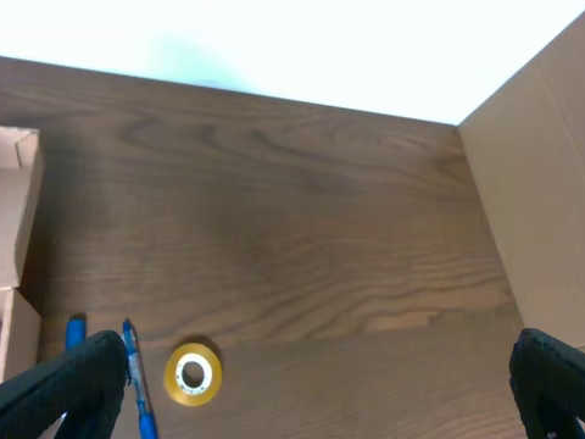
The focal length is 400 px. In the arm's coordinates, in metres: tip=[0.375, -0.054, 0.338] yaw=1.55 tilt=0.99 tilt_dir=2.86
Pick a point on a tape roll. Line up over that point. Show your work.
Tape roll: at (190, 394)
Going straight down, the gripper lands at: (183, 419)
Error right in the picture ≈ 0.002 m
Error up in the picture ≈ 0.021 m
Picture right, in the arm's axes = (cos(yaw), sin(yaw)) = (cos(1.55), sin(1.55)) = (0.021, 1.000)
Picture up, in the arm's axes = (-sin(yaw), cos(yaw)) = (-1.000, 0.021)
Move = error right × picture right + error up × picture up = 0.002 × (0.021, 1.000) + 0.021 × (-1.000, 0.021) = (-0.021, 0.002) m
New position = tip + move = (0.375, -0.054) + (-0.021, 0.002) = (0.354, -0.052) m
Distance to move = √((-0.021)² + 0.002²) = 0.021 m
Lined up before moving (within 0.02 m)? 0.021 ≥ 0.02, so no
